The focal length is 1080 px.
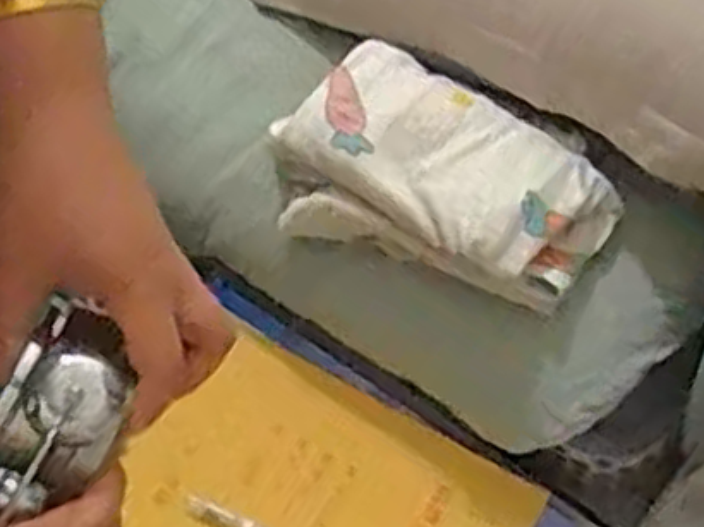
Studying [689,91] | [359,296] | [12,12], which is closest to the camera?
[12,12]

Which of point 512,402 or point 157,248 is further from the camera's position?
point 512,402

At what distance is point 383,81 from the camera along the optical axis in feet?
2.126

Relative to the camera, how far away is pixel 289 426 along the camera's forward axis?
2.274 ft

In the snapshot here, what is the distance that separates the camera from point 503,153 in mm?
616

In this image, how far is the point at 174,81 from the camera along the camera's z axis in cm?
69.9

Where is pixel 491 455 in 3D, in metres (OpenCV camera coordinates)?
(0.088, 0.121, 0.680)

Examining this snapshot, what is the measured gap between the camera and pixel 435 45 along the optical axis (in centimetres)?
65.7

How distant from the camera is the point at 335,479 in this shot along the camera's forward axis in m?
0.679

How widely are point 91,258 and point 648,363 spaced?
34.5cm

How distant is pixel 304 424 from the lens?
691mm

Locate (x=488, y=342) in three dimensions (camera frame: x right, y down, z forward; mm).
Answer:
(79, 46, 625)

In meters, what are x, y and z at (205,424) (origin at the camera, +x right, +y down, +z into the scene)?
(-0.093, 0.103, 0.689)

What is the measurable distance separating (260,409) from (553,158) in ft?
0.804

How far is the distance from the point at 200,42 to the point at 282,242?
148 millimetres

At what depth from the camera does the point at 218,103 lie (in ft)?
2.242

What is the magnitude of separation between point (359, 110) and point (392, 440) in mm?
209

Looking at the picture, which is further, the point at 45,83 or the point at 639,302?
the point at 639,302

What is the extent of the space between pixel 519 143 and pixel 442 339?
12.2 cm

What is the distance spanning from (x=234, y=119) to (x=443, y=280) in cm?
16.7

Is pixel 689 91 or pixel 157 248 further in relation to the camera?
pixel 689 91

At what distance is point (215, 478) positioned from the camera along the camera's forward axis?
679 mm

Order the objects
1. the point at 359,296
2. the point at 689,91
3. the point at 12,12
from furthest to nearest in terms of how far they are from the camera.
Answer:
the point at 359,296 → the point at 689,91 → the point at 12,12
